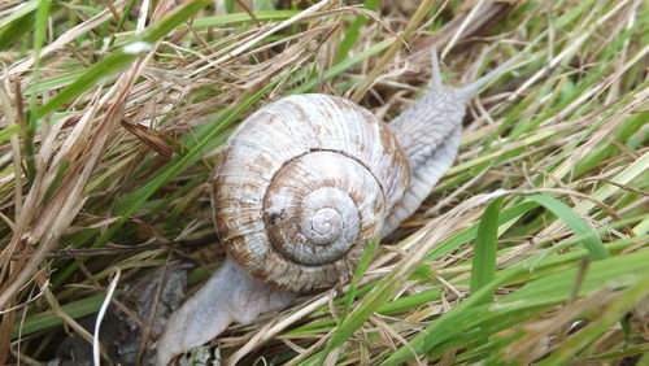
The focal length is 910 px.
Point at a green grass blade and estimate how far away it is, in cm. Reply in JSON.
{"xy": [486, 247], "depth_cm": 15.5}
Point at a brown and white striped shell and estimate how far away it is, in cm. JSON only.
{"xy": [305, 188], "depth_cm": 18.5}
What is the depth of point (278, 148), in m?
0.187
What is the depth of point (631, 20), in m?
0.225
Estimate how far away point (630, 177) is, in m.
0.183
